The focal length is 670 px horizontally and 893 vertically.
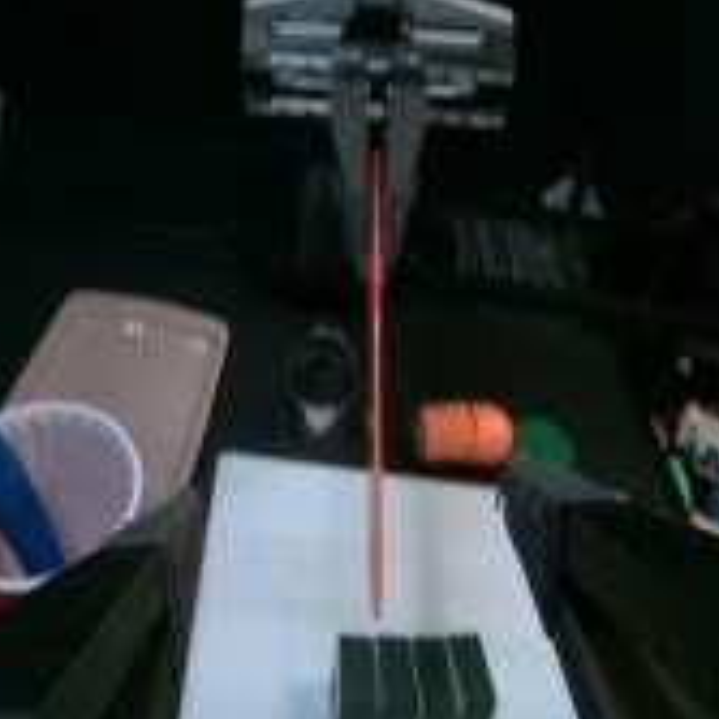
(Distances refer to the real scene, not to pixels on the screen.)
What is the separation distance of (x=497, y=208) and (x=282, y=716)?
649mm

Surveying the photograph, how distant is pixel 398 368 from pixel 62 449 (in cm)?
33.6

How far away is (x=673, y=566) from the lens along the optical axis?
93mm

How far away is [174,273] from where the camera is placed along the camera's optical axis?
2.241ft

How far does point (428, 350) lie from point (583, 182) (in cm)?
42.5

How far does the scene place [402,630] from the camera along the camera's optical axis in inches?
17.33

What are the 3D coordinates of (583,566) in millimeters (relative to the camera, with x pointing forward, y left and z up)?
(112, -38, -26)

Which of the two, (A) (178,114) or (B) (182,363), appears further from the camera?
(A) (178,114)

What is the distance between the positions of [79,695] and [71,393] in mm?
502

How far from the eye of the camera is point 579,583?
0.374 feet

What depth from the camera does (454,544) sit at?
49.8cm

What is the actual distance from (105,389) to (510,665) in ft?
1.177

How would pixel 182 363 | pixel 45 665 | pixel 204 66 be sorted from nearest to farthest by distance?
pixel 45 665, pixel 182 363, pixel 204 66

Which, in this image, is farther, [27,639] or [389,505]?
[389,505]

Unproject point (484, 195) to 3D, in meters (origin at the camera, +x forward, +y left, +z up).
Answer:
(0.909, -0.168, 0.164)

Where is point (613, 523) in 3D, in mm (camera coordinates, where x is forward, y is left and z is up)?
(108, -41, -20)

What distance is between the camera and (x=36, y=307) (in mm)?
613

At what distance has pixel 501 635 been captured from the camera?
450 millimetres

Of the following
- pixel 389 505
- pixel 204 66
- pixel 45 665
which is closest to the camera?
pixel 45 665

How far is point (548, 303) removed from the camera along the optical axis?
737mm

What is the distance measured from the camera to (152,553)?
0.108 m

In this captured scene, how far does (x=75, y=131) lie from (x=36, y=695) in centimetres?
89.1

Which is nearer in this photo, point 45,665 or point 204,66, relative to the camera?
point 45,665
